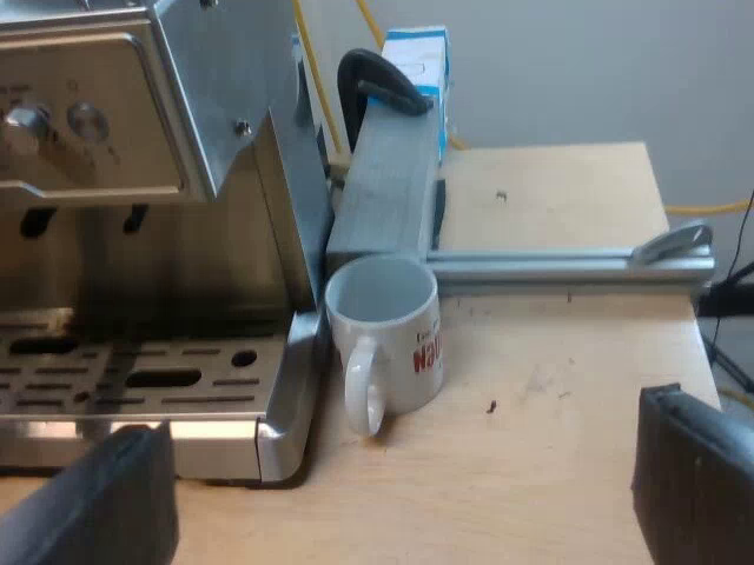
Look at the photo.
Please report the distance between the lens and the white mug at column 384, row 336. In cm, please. 48.9 cm
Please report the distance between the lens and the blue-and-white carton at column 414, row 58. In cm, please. 88.5 cm
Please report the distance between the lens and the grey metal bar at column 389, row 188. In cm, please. 65.8 cm
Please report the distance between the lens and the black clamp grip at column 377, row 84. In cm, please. 79.2 cm
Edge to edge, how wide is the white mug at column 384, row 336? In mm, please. 76 mm
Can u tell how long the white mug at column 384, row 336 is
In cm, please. 12.1 cm
